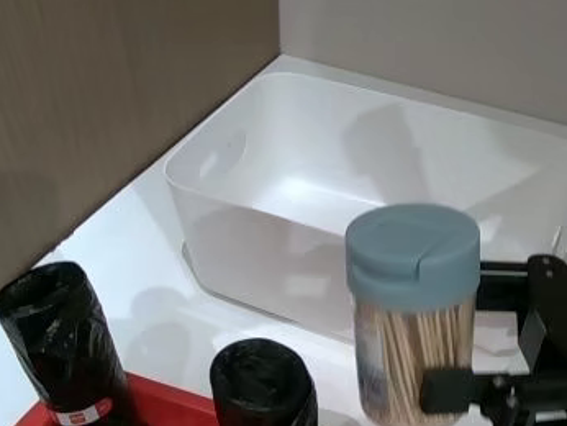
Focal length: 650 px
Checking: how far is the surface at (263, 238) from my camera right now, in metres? 0.47 m
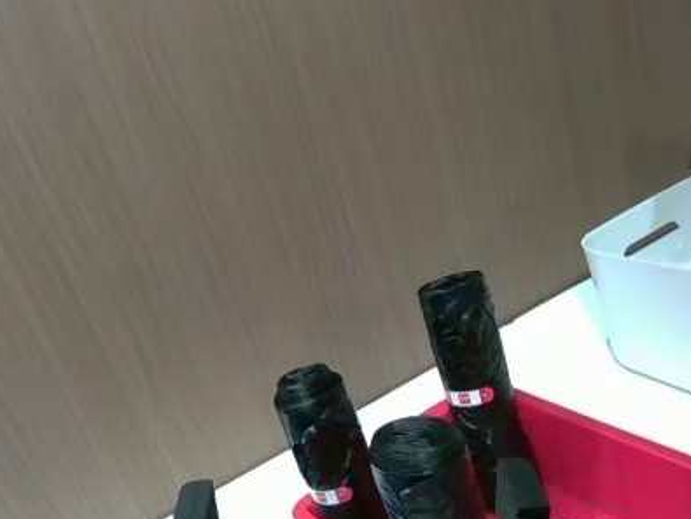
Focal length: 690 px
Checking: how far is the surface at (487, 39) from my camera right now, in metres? 0.64 m
